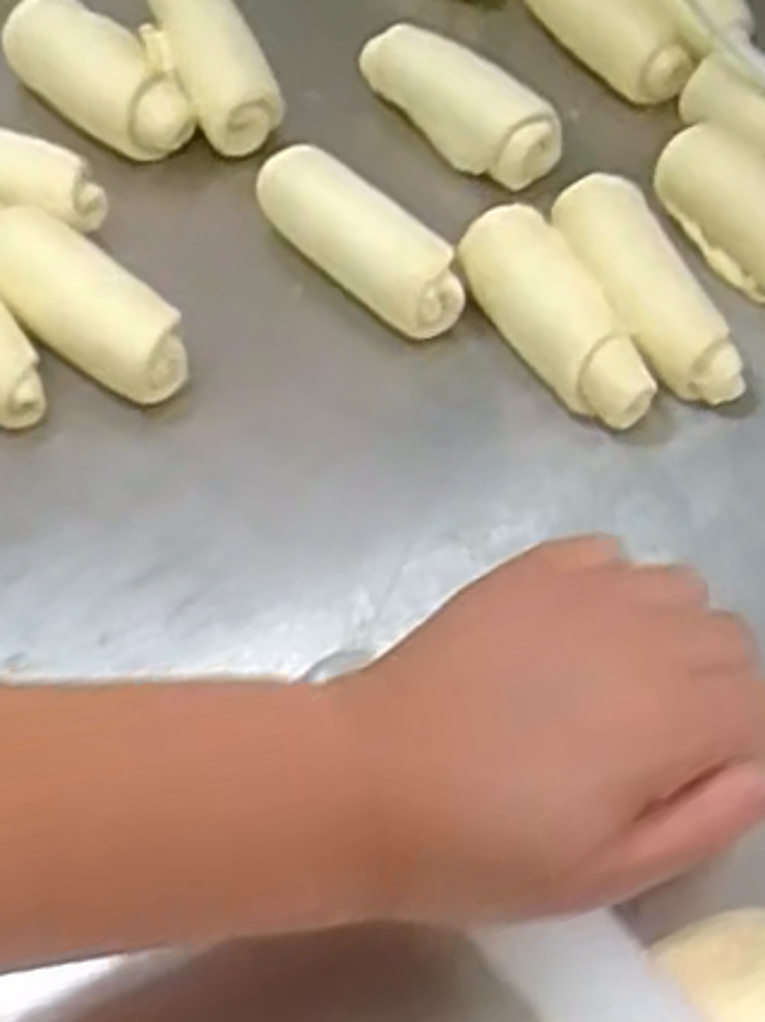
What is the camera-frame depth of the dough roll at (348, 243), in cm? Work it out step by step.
Edge pixels: (264, 160), (459, 319)
True size across the view ≈ 9.2 cm
Apparent size = sqrt((459 - 264)^2 + (319 - 160)^2) = 252 px
Focal length ≈ 1430 px
Distance from the camera = focal length * true size / apparent size = 1430 * 9.2 / 252 = 52.2 cm
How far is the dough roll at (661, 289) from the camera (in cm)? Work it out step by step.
Edge pixels: (581, 179), (730, 404)
True size across the view ≈ 9.9 cm
Apparent size = sqrt((730 - 581)^2 + (404 - 179)^2) = 270 px
Distance from the camera = focal length * true size / apparent size = 1430 * 9.9 / 270 = 52.4 cm
